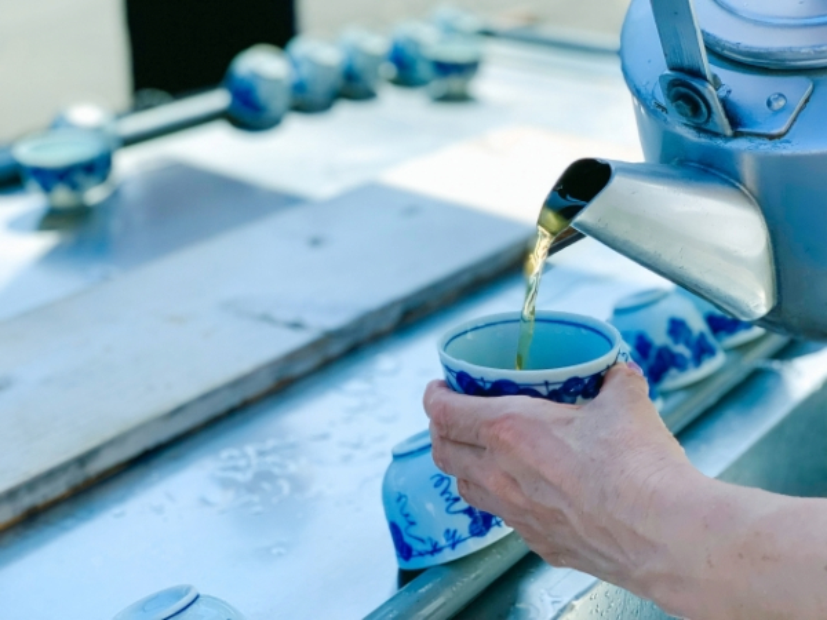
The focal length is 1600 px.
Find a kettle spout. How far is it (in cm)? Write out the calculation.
Position in the image: (677, 229)
Edge pixels: (567, 171), (773, 279)
Size in pixels = sqrt((773 - 567)**2 + (279 - 171)**2) = 233 px
Physical size ~ 11.0 cm
Depth = focal length * physical size / size in pixels = 1600 * 11.0 / 233 = 75.5 cm
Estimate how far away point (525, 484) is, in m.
0.71
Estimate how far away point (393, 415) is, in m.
0.96
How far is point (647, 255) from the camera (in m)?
0.76
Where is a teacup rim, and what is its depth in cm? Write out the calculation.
Position in the image: (543, 316)
Edge pixels: (438, 343), (622, 342)
Size in pixels = sqrt((622 - 438)**2 + (343 - 342)**2) = 184 px
Physical size ~ 8.5 cm
Depth = focal length * physical size / size in pixels = 1600 * 8.5 / 184 = 73.9 cm
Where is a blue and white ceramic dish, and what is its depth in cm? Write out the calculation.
Position in the image: (549, 357)
Edge pixels: (440, 358), (627, 354)
Size in pixels = sqrt((627 - 440)**2 + (358 - 354)**2) = 187 px
Physical size ~ 8.8 cm
Depth = focal length * physical size / size in pixels = 1600 * 8.8 / 187 = 75.3 cm
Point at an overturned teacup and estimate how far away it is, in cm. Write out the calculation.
Position in the image: (430, 510)
Edge pixels: (393, 448), (462, 557)
Size in pixels = sqrt((462 - 393)**2 + (557 - 448)**2) = 129 px
Physical size ~ 6.3 cm
Depth = focal length * physical size / size in pixels = 1600 * 6.3 / 129 = 78.1 cm
